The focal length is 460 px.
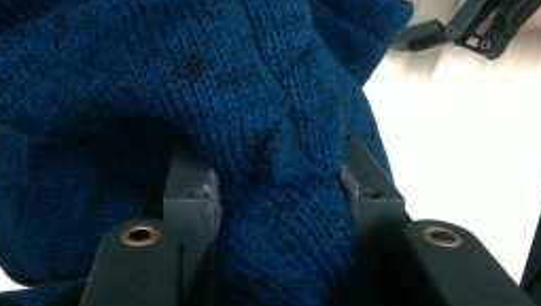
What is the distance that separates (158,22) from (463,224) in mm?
297

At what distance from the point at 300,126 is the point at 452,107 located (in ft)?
0.923

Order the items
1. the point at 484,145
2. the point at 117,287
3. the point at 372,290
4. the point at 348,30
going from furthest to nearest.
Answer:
the point at 484,145 → the point at 348,30 → the point at 372,290 → the point at 117,287

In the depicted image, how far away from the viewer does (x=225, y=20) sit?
0.088 meters

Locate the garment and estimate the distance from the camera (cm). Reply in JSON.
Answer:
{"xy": [196, 58], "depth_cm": 8.6}

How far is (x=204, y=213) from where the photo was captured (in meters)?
0.078

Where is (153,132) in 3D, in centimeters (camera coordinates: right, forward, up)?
(-2.7, 10.2, 0.5)

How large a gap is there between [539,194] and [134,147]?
322 millimetres

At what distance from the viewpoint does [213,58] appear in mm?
86

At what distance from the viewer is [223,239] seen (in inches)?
3.28

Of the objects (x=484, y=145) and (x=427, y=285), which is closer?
(x=427, y=285)

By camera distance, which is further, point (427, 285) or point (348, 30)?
point (348, 30)

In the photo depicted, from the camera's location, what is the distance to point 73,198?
116 millimetres

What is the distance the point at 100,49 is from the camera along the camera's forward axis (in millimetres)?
88

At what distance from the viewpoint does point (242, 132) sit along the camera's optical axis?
8.5cm

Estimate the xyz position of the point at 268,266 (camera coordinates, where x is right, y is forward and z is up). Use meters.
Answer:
(-0.001, 0.079, -0.019)

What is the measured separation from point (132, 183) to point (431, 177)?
0.264 meters

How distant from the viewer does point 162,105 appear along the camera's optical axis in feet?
0.284
